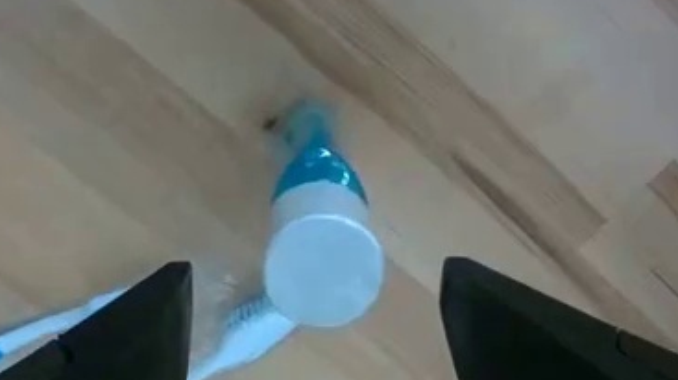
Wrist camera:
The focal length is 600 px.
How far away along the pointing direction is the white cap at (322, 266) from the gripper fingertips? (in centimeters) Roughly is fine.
2 cm.

